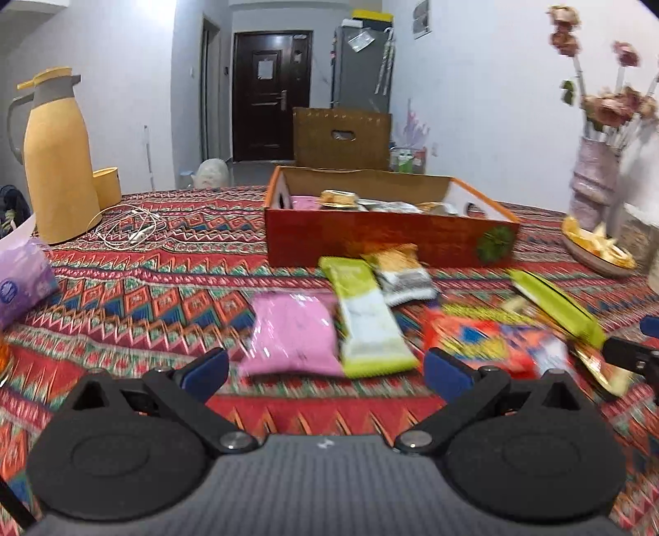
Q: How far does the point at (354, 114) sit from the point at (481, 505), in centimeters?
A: approximately 128.5 centimetres
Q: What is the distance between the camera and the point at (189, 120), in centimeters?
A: approximately 262.5 centimetres
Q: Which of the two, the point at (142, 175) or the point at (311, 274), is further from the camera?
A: the point at (142, 175)
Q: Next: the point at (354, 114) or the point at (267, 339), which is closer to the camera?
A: the point at (267, 339)
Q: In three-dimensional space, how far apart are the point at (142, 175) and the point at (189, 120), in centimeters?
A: approximately 76.4 centimetres
